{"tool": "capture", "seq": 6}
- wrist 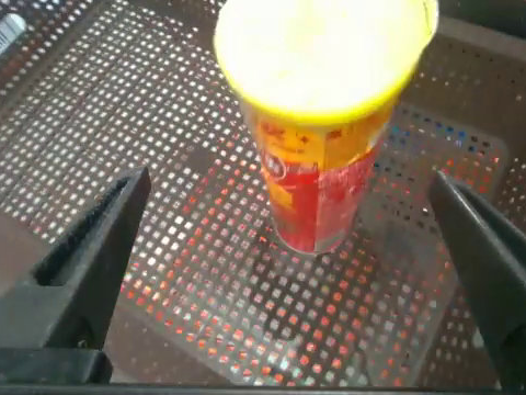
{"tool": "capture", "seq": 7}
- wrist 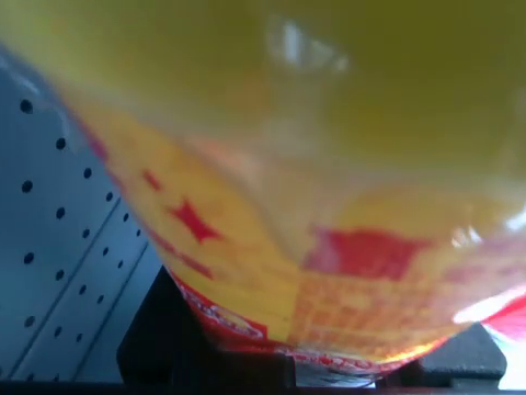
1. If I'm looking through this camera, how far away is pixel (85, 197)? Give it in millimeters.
189 millimetres
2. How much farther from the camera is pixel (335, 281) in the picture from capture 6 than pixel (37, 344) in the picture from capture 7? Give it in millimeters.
119 millimetres
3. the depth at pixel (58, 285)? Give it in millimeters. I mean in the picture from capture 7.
183 millimetres
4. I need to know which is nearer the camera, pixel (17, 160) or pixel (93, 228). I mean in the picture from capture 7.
Pixel (17, 160)
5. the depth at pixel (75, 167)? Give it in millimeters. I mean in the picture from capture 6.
346 millimetres
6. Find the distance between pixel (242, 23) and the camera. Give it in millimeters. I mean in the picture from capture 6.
144 millimetres
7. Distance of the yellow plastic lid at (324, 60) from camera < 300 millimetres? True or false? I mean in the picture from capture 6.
True
